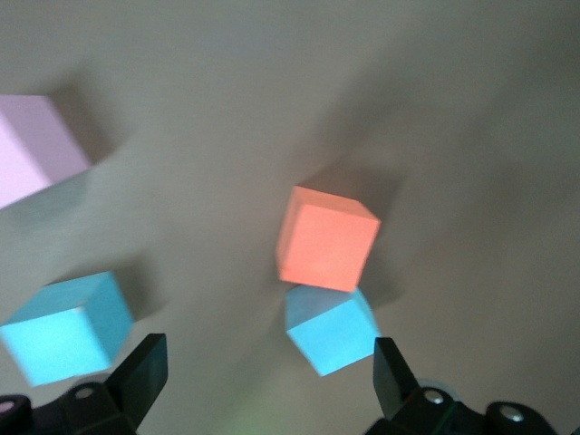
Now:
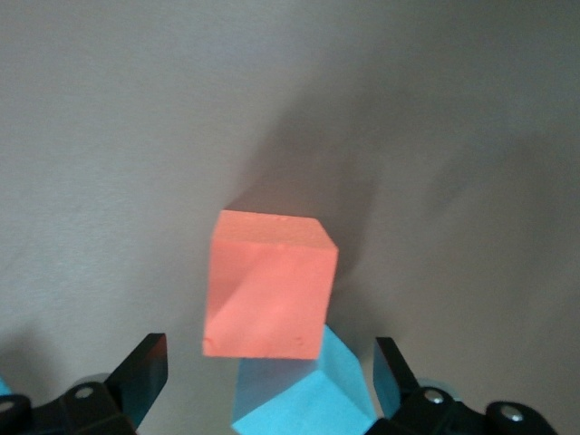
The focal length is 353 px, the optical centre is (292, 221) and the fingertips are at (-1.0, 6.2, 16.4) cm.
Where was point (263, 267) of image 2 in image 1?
[328, 225]
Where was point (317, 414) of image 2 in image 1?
[346, 329]
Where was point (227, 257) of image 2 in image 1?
[306, 214]
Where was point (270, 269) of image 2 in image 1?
[333, 227]
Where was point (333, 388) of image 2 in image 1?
[361, 312]
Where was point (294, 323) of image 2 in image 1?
[342, 265]
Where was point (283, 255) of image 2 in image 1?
[342, 219]
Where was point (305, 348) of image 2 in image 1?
[347, 283]
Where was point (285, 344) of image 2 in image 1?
[334, 279]
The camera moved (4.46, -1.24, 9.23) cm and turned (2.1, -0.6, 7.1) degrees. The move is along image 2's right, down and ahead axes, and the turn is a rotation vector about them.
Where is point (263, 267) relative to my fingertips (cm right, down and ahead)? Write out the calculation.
Match in image 1: (328, 225)
Lens distortion: small
Corrected for the turn = (328, 225) rotated by (-2.1, 0.6, -7.1) degrees = (333, 233)
Parallax in x = 333 − 263 = 70 px
Pixels from centre = 333 − 292 = 41 px
Depth = (focal length × move right − pixels from centre × move ahead) ÷ parallax = (353 × 4.46 − 41 × 9.23) ÷ 70 = (1574.38 − 378.43) ÷ 70 = 1195.95 ÷ 70 = 17.1 cm
Right of the camera = (x − centre x) × depth ÷ focal length = (263 − 292) × 17.1 ÷ 353 = -1.4 cm
Down from the camera = (y − centre y) × depth ÷ focal length = (267 − 221) × 17.1 ÷ 353 = 2.2 cm
Offset = (right, down, depth) − fingertips = (-1.4, 2.2, 17.1) − (-1.0, 6.2, 16.4) = (-0.4, -4.0, 0.7) cm
Is that point where the fingertips would close? no
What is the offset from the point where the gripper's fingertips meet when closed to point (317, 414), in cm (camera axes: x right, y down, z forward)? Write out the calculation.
Match in image 1: (346, 329)
Lens distortion: small
Corrected for the turn = (346, 329) rotated by (-2.1, 0.6, -7.1) degrees = (364, 336)
Parallax in y = 336 − 414 = -78 px
Pixels from centre = 336 − 221 = 115 px
Depth = (focal length × move down − pixels from centre × move ahead) ÷ parallax = (353 × (-1.24) − 115 × 9.23) ÷ (-78) = (-437.72 − 1061.45) ÷ (-78) = -1499.17 ÷ (-78) = 19.2 cm
Right of the camera = (x − centre x) × depth ÷ focal length = (317 − 292) × 19.2 ÷ 353 = 1.4 cm
Down from the camera = (y − centre y) × depth ÷ focal length = (414 − 221) × 19.2 ÷ 353 = 10.5 cm
Offset = (right, down, depth) − fingertips = (1.4, 10.5, 19.2) − (-1.0, 6.2, 16.4) = (2.4, 4.3, 2.8) cm
Is that point where the fingertips would close? no
